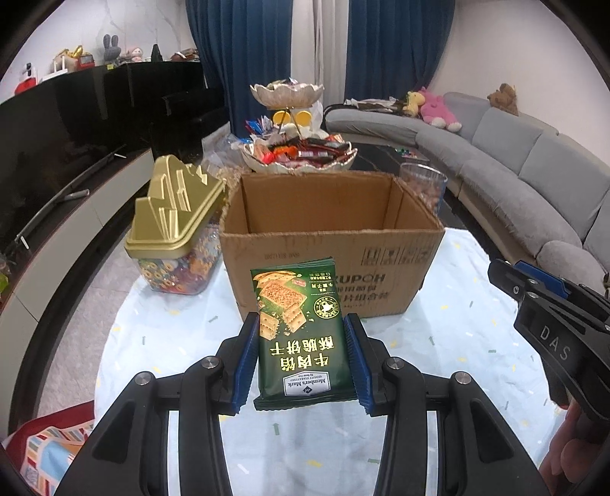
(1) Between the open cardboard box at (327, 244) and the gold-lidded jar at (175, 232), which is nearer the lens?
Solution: The open cardboard box, it seems.
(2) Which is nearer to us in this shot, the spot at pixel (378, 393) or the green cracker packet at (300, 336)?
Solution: The spot at pixel (378, 393), by the look of it.
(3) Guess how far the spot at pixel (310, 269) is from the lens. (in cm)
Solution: Depth: 13.9 centimetres.
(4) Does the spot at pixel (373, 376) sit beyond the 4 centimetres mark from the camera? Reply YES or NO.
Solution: YES
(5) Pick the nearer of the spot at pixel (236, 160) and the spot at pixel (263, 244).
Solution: The spot at pixel (263, 244) is closest.
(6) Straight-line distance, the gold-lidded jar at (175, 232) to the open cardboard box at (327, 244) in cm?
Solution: Straight line: 20.6 centimetres.
